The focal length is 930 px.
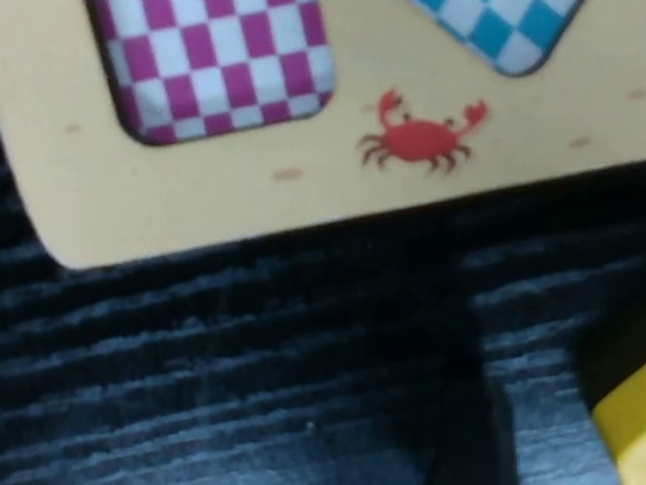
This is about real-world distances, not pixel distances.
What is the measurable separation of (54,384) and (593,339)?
0.233 feet

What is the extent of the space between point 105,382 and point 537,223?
60 mm

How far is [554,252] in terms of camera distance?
0.395 ft

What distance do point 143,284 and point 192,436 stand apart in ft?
0.071

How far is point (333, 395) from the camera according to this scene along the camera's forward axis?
12.5cm

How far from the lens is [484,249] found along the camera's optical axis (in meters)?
0.120

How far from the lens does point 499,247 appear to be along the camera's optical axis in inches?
4.74

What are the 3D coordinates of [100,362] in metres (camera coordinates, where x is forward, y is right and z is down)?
(0.125, -0.029, 0.016)

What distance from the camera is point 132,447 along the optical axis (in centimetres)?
12.7

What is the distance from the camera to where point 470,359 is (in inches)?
4.88

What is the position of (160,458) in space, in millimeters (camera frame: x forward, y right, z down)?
(128, -22, 29)

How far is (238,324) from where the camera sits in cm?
12.3

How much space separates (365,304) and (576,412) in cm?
3.2

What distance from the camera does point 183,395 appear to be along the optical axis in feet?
0.412

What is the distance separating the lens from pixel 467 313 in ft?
0.402

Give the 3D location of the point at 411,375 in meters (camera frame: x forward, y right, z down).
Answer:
(0.124, 0.012, 0.018)

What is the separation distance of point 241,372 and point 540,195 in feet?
0.149

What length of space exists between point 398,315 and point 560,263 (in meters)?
0.022
